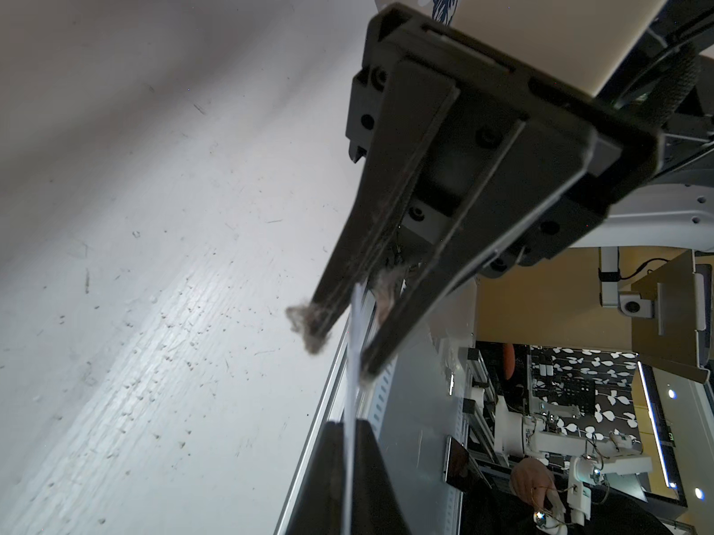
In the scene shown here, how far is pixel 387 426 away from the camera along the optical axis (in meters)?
0.388

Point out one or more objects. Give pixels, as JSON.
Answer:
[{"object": "thin sheet", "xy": [354, 333]}]

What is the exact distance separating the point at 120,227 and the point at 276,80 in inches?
7.08

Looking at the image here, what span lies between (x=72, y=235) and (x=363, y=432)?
0.159 metres

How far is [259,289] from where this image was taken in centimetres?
23.3

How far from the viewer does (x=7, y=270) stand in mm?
122

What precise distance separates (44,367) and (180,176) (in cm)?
11.4

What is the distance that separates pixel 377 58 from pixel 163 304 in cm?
16.5

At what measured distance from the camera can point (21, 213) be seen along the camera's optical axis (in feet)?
0.412

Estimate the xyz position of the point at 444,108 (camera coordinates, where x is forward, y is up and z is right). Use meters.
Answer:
(0.086, 0.043, 0.025)

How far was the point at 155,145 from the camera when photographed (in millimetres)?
173

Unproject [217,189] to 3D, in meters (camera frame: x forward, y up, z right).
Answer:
(0.207, 0.051, -0.098)

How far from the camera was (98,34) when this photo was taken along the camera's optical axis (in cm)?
15.2

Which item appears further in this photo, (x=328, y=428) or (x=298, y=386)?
(x=298, y=386)

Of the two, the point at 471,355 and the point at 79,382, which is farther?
the point at 471,355

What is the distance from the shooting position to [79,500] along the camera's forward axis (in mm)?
138

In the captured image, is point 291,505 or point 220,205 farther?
point 291,505

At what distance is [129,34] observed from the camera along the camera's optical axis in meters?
0.164
